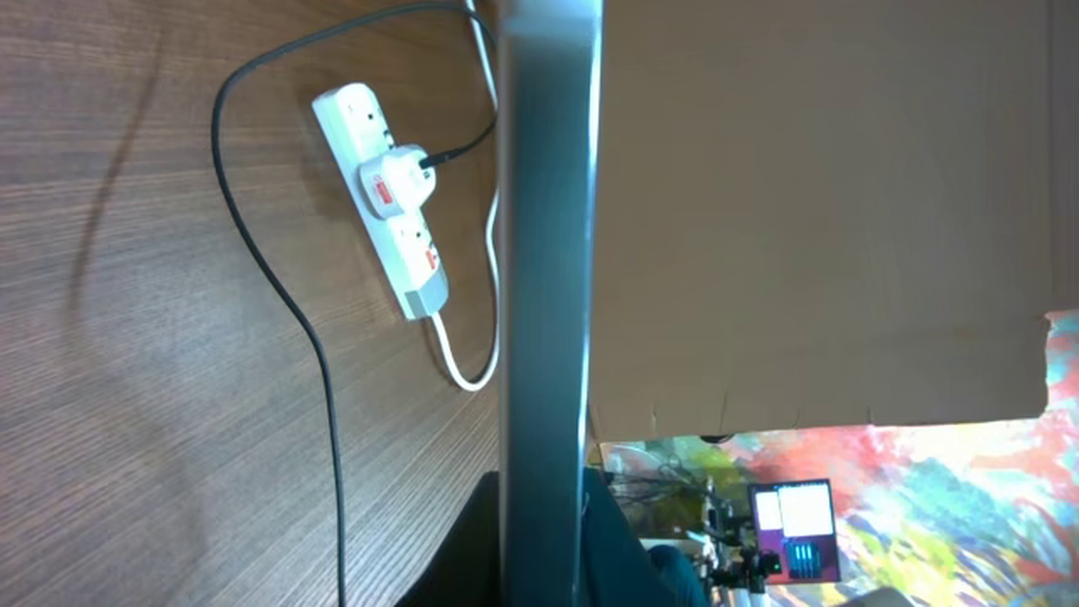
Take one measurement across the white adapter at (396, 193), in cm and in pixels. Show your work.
Physical size ≈ 20.2 cm
Edges: (350, 85), (443, 302)
Size in the image = √((443 − 350)² + (302 − 85)²) = 236 px
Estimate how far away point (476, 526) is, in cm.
7.1
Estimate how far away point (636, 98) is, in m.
0.783
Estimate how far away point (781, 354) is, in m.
0.837
